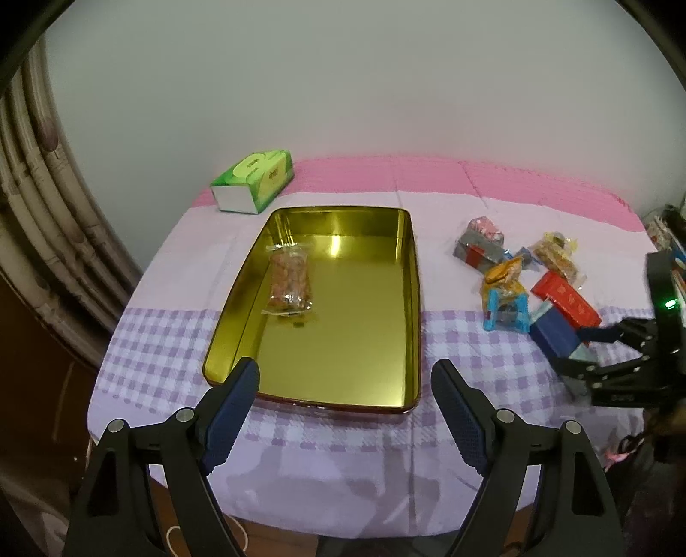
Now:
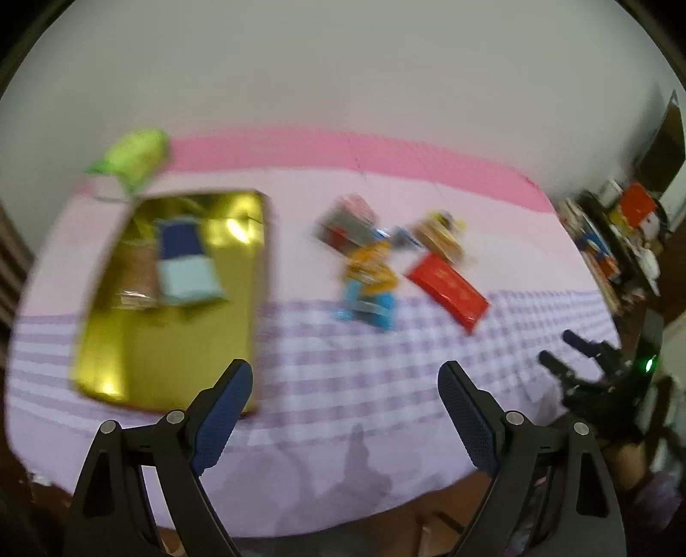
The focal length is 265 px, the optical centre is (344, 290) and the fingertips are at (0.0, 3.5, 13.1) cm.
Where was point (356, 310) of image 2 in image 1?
[497, 320]
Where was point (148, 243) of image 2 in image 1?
[291, 250]
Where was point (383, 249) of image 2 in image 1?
[518, 266]
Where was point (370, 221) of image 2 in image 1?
[499, 241]
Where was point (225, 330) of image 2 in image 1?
[378, 334]
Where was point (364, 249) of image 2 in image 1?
[502, 265]
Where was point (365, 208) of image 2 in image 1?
[493, 229]
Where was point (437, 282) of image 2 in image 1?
[560, 298]
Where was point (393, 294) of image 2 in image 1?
[526, 307]
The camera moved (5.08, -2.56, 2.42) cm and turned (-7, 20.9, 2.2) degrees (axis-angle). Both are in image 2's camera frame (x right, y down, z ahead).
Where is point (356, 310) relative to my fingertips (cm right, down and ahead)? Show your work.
Same point in image 1: (497, 320)
Lens distortion: too large to triangulate
Depth by eye ≈ 26.5 cm
Right of the camera = (x - centre x) * depth / focal length = (356 - 344) * 26.5 / 265 = 1.2 cm
Down from the camera = (y - centre y) * depth / focal length = (310 - 290) * 26.5 / 265 = 2.0 cm
Offset = (right, down, depth) - fingertips = (1.2, 2.0, 26.5) - (0.0, 3.5, 13.1) = (1.2, -1.5, 13.4) cm
Is that point where the fingertips would close? no
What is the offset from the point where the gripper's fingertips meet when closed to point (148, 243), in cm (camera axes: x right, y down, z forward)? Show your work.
Same point in image 1: (291, 250)
Lens distortion: too large to triangulate
Depth by eye ≈ 24.0 cm
Right of the camera ≈ -22.5 cm
Down from the camera ≈ -5.5 cm
Offset = (right, down, depth) - fingertips = (-22.5, -5.5, 24.0) - (0.0, 3.5, 13.1) = (-22.5, -9.0, 10.9) cm
Is that point where the fingertips would close? no
